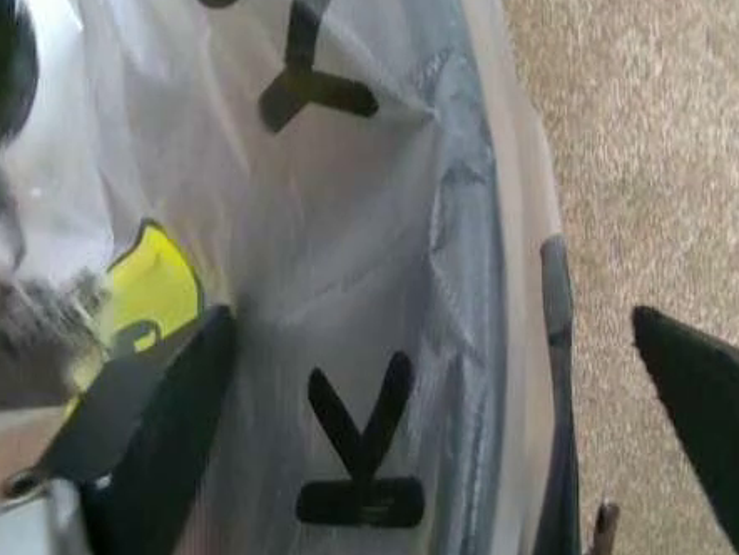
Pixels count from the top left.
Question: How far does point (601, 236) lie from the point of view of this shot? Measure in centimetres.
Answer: The depth is 32.7 centimetres.

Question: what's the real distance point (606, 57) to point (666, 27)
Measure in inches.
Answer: About 1.5 inches, straight-line.

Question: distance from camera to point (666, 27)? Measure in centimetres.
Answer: Roughly 33.6 centimetres.

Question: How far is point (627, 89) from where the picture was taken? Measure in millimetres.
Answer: Roughly 336 millimetres.

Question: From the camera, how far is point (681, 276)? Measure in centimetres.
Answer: Maybe 31.3 centimetres.

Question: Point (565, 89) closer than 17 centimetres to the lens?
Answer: no

